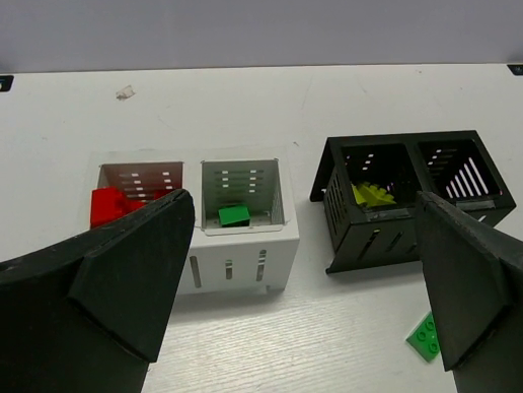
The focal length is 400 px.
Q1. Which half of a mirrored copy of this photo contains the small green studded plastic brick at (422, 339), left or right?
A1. Left

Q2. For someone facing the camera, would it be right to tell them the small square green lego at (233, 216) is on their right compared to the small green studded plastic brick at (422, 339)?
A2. Yes

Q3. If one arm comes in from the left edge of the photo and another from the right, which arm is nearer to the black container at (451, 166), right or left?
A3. Right

